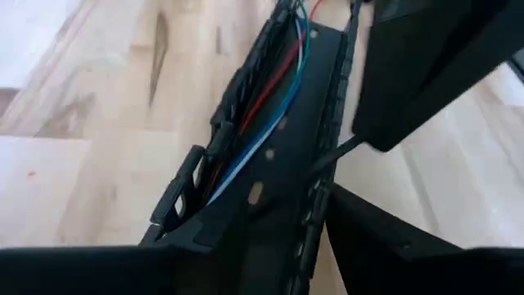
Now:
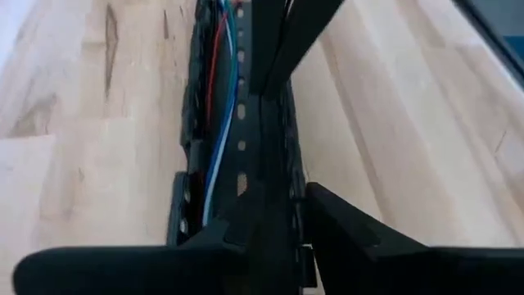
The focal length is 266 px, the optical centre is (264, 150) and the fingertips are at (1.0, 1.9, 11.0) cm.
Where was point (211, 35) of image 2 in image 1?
[278, 51]
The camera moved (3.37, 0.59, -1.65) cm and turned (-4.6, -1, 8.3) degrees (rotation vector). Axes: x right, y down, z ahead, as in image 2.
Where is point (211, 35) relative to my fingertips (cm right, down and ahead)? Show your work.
Match in image 1: (278, 51)
Lens distortion: small
With the camera's turn undone = (278, 51) rotated by (4.6, 1, -8.3) degrees = (267, 25)
Parallax in x = 267 − 211 = 56 px
Pixels from centre = 267 − 264 = 3 px
Depth = (focal length × move right − pixels from centre × move ahead) / parallax = (266 × 3.37 − 3 × (-1.65)) / 56 = (896.42 − (-4.95)) / 56 = 901.37 / 56 = 16.1 cm
Right of the camera = (x − centre x) × depth / focal length = (211 − 264) × 16.1 / 266 = -3.2 cm
Down from the camera = (y − centre y) × depth / focal length = (35 − 150) × 16.1 / 266 = -7.0 cm
Offset = (right, down, depth) − fingertips = (-3.2, -7.0, 16.1) − (1.0, 1.9, 11.0) = (-4.2, -8.9, 5.1) cm
Between the fingers? no
